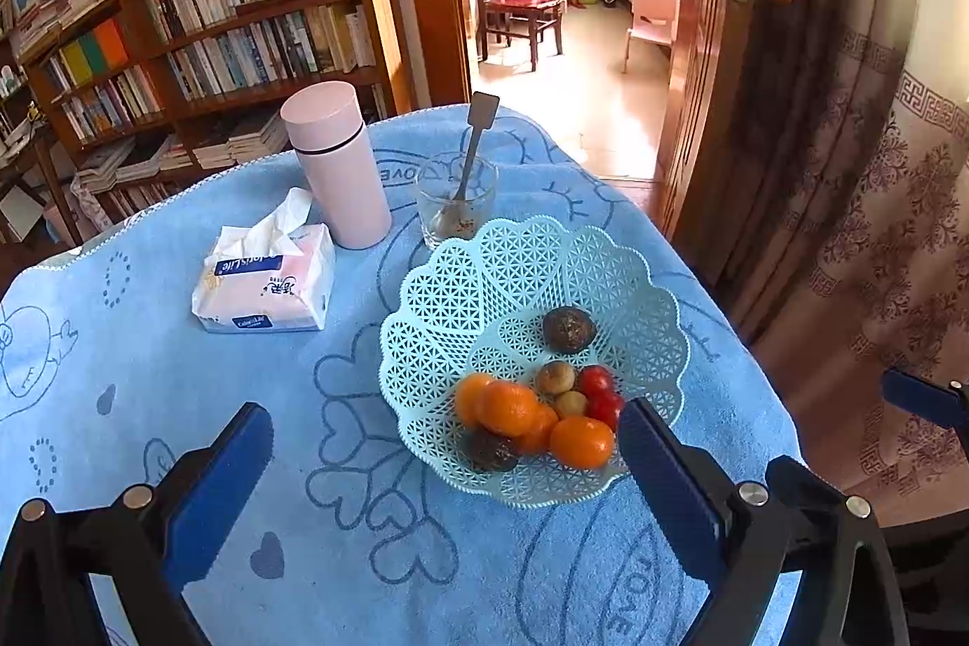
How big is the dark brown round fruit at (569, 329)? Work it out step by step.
Real size ≈ 3.6 cm
Edge pixels: (569, 306), (569, 353)
Apparent size = 353 - 306 = 47 px
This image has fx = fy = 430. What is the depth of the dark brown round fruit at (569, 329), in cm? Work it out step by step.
Depth = focal length × real size / apparent size = 430 × 3.6 / 47 = 32.9 cm
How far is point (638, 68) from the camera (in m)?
2.309
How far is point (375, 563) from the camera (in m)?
0.249
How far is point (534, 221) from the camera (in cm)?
33.6
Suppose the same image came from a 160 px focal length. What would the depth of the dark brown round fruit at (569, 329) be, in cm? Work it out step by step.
Depth = focal length × real size / apparent size = 160 × 3.6 / 47 = 12.3 cm
